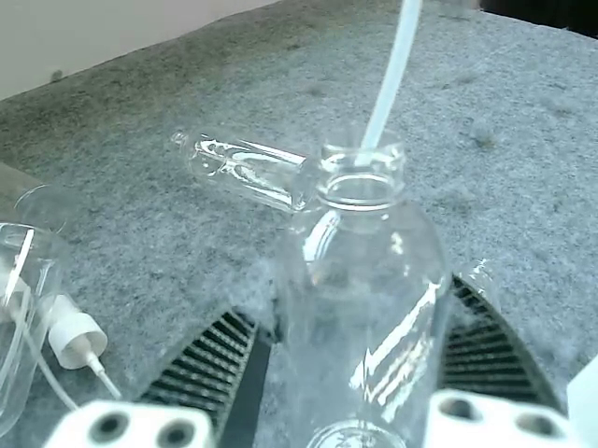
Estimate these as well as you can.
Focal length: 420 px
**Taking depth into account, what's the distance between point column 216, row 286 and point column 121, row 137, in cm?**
18.6

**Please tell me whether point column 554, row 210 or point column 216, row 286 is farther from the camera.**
point column 554, row 210

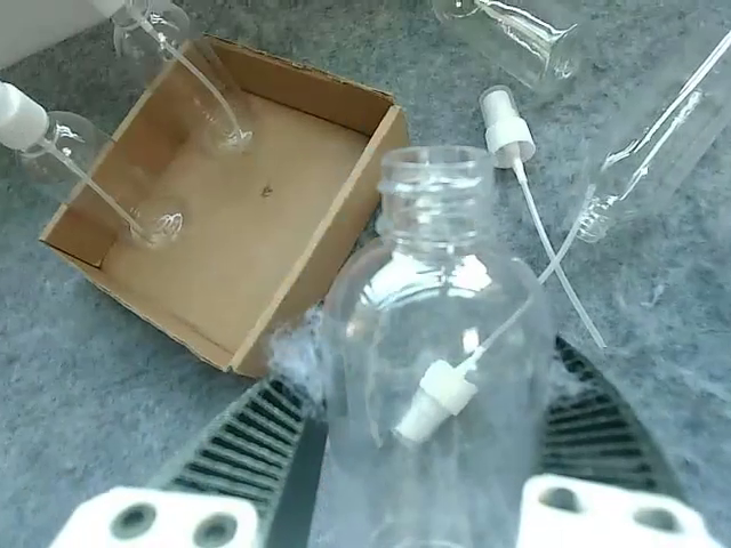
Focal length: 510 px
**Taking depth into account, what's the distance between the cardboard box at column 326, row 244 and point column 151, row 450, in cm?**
14.2

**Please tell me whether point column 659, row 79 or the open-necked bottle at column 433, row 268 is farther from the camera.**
point column 659, row 79

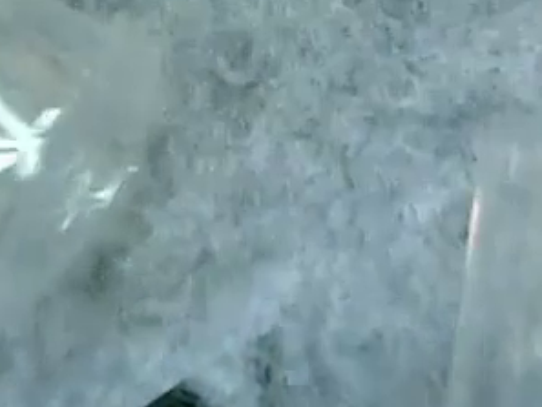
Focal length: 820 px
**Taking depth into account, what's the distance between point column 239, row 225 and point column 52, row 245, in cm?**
3.0

